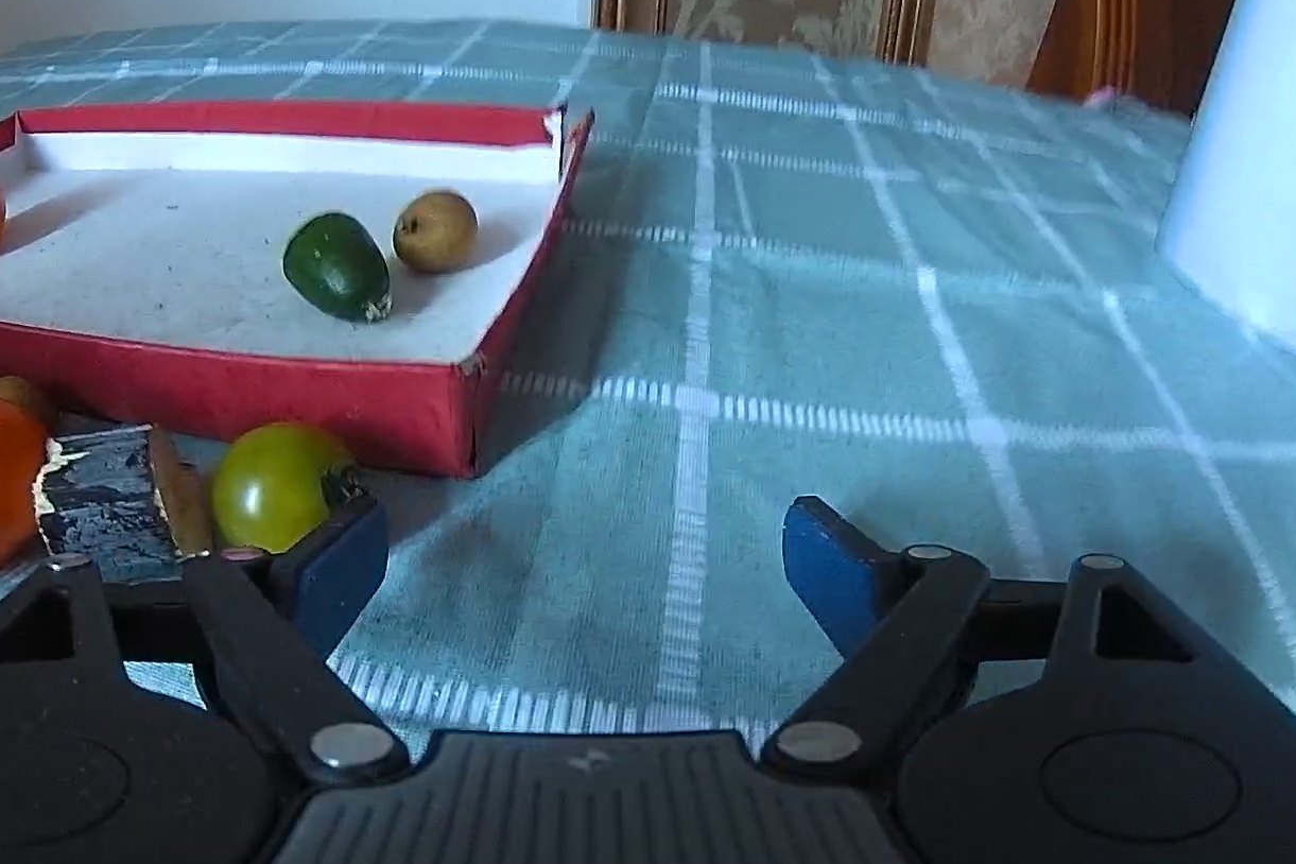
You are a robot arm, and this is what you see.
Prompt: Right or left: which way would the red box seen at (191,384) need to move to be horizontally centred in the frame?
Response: right

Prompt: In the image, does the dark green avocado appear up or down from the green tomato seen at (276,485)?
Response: up

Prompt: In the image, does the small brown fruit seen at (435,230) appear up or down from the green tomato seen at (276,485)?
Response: up

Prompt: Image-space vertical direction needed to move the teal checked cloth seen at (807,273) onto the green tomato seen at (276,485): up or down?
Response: down

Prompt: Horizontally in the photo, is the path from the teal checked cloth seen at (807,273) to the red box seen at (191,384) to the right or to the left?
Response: left

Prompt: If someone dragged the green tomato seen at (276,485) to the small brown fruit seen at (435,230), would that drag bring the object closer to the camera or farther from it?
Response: farther

